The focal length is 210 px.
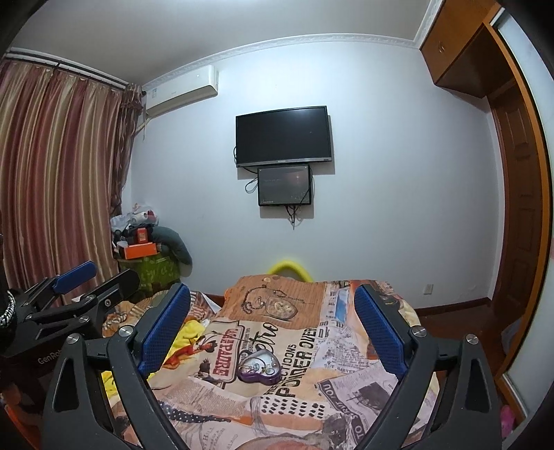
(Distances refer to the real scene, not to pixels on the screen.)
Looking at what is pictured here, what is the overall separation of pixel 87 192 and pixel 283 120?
1801 millimetres

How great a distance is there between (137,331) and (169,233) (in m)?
1.778

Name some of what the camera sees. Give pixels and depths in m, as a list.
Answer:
- bedspread (346, 363): 0.426 m

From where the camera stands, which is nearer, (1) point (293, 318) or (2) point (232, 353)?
(2) point (232, 353)

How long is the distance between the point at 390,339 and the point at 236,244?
5.609 ft

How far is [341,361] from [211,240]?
1.552 m

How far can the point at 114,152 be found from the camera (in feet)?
5.566

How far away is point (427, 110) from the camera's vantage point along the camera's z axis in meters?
1.213

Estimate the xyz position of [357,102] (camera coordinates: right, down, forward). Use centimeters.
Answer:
(69.2, -100.2, 137.5)

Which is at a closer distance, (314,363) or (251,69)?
(314,363)

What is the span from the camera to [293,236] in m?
1.634

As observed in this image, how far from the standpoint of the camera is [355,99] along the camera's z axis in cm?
137.5

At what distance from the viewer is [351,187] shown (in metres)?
1.479

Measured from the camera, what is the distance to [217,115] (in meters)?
1.676

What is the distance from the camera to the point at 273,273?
1.663m

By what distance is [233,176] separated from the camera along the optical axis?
1698 mm

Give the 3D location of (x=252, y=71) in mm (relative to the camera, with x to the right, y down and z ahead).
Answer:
(-157, -1425, 1545)
